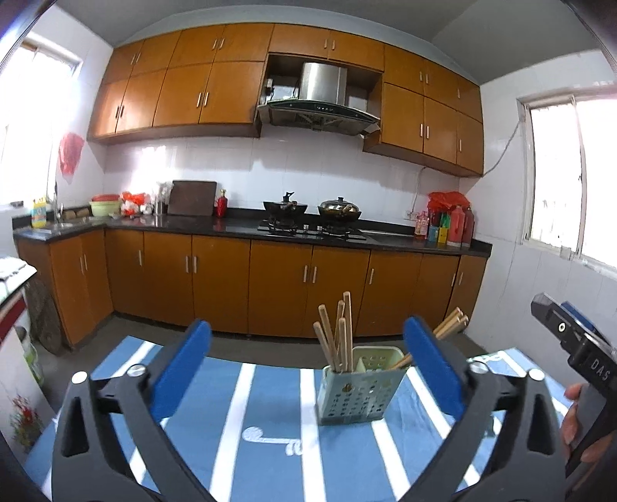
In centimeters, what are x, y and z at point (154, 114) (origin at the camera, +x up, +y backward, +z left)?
(101.7, -129.3, 114.9)

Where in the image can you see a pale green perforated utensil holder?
[357,390]

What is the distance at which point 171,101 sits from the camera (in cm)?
128.9

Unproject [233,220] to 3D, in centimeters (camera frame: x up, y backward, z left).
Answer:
(23.4, -176.2, 56.7)

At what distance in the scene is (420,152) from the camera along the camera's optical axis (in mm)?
1592

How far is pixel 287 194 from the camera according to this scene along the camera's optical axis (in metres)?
1.583

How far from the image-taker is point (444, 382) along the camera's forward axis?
0.068 meters

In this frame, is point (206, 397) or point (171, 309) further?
point (171, 309)

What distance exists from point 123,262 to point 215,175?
1.010m

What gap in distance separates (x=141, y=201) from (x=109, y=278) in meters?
0.723

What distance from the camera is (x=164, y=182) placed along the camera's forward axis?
5.525 ft

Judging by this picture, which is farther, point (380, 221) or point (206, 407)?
point (380, 221)

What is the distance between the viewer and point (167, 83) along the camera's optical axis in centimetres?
124.1

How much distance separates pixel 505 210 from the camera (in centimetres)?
144.7

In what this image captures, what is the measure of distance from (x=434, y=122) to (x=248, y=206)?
1.707 m

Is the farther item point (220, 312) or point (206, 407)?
point (220, 312)

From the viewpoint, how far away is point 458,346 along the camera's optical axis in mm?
1604

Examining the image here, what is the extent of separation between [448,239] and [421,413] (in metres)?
1.839
